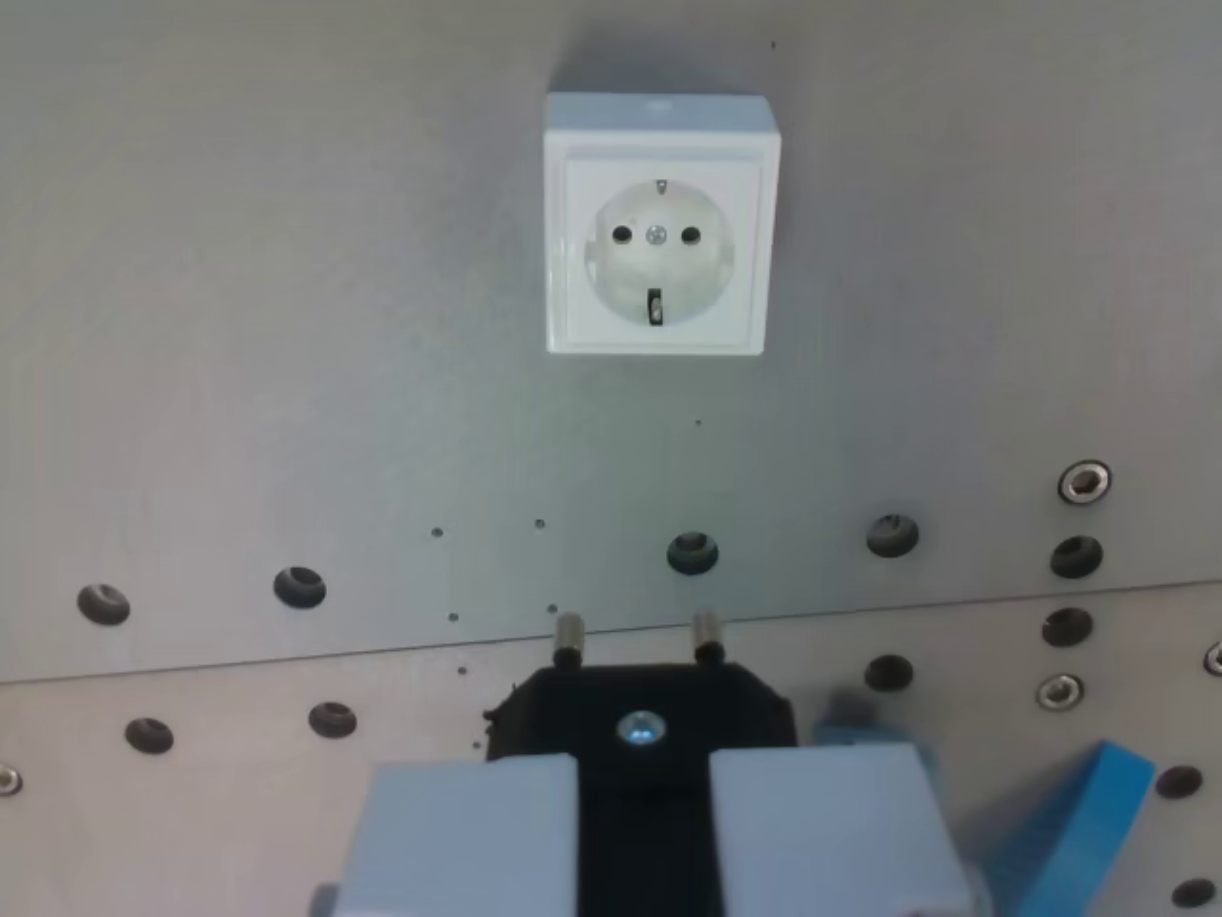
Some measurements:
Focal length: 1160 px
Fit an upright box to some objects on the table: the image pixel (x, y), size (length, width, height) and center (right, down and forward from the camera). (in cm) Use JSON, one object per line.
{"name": "white power socket", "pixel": [661, 209], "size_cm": [6.0, 5.9, 5.2], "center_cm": [1.3, -6.8, 32.7]}

